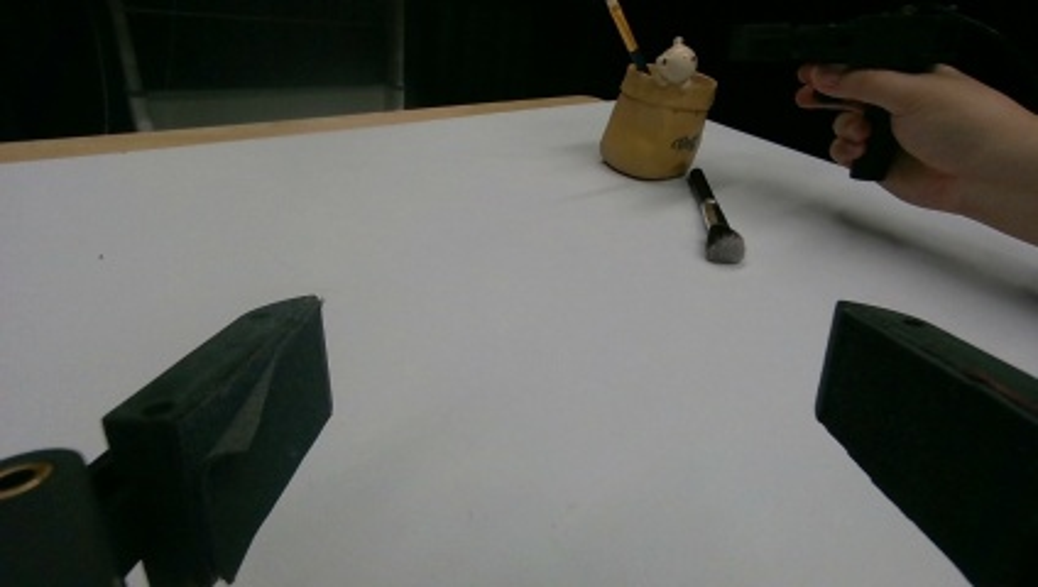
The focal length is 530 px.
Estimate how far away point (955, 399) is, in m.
0.07
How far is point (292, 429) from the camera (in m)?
0.08
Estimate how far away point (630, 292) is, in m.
0.29
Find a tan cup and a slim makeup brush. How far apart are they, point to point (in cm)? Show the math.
Tan cup: pixel (657, 118), depth ≈ 41.1 cm
Slim makeup brush: pixel (725, 248), depth ≈ 32.8 cm
Offset across the image ≈ 11.0 cm
Depth offset = 41.1 − 32.8 = 8.3 cm
Total distance = √(offset across the image² + depth offset²) = √(11.0² + 8.3²) = 13.8 cm
